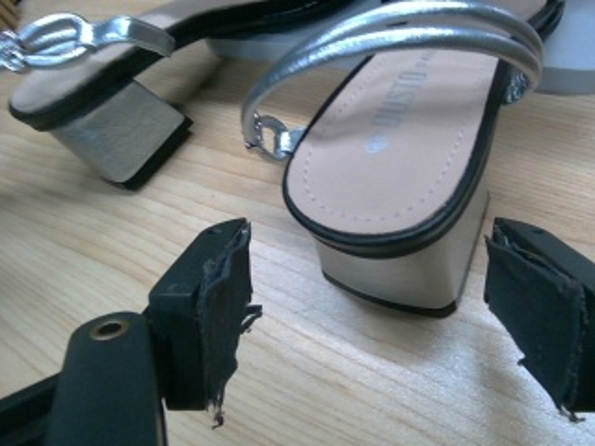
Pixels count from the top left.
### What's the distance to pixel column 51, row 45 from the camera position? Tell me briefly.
Pixel column 51, row 45 sits 0.178 m from the camera.

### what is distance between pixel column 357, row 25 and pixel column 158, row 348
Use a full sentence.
The segment joining pixel column 357, row 25 and pixel column 158, row 348 has a length of 0.089 m.

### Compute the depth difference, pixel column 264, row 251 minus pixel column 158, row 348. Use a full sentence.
The distance from the camera to pixel column 264, row 251 exceeds that to pixel column 158, row 348 by 0.099 m.

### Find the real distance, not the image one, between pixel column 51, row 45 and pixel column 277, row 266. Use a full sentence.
A string stretched from pixel column 51, row 45 to pixel column 277, row 266 would measure 0.133 m.

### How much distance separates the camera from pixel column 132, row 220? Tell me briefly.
Pixel column 132, row 220 sits 0.203 m from the camera.

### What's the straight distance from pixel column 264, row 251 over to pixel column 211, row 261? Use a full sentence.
A string stretched from pixel column 264, row 251 to pixel column 211, row 261 would measure 0.091 m.

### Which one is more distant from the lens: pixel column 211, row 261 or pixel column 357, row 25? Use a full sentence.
Of pixel column 211, row 261 and pixel column 357, row 25, the more distant from the viewpoint is pixel column 357, row 25.

